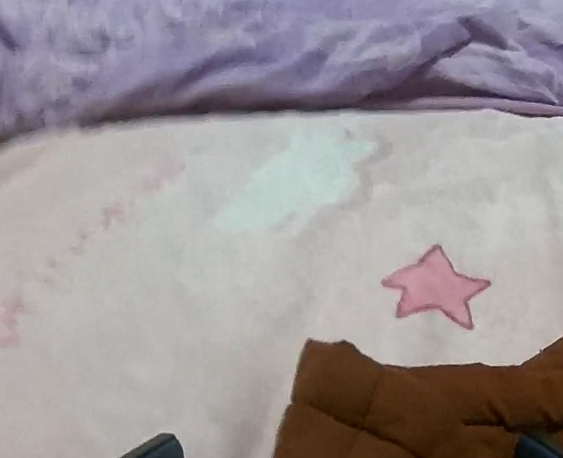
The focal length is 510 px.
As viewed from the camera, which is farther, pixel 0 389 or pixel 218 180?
pixel 218 180

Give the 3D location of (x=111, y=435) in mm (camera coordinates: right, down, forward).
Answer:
(-70, 79, 186)

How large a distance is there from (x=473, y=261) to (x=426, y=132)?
0.540ft

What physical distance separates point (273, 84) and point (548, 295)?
0.31 m

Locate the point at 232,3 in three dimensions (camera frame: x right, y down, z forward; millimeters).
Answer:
(-72, -300, 634)

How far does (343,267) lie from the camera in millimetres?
253

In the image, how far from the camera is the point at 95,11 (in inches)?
27.13

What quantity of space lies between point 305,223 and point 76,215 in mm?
172

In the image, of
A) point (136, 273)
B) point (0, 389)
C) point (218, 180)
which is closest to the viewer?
point (0, 389)

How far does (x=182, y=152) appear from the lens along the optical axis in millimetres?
407

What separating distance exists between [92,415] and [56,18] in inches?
26.07

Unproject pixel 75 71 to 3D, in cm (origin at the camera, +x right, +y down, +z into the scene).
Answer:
(-24.6, -19.2, 55.5)

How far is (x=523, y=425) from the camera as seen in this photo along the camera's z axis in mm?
127

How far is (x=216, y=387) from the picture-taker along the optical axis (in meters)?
0.20

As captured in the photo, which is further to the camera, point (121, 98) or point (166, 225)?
point (121, 98)

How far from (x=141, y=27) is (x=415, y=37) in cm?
37.9

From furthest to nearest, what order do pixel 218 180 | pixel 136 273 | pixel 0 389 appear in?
pixel 218 180 > pixel 136 273 > pixel 0 389

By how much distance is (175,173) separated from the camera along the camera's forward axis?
37.5 centimetres

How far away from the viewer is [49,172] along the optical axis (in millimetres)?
431

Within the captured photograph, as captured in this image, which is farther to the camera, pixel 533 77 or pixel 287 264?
pixel 533 77

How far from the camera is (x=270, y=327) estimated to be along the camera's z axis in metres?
0.23

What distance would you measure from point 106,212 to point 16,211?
3.91 inches

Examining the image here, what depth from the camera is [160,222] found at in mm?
319
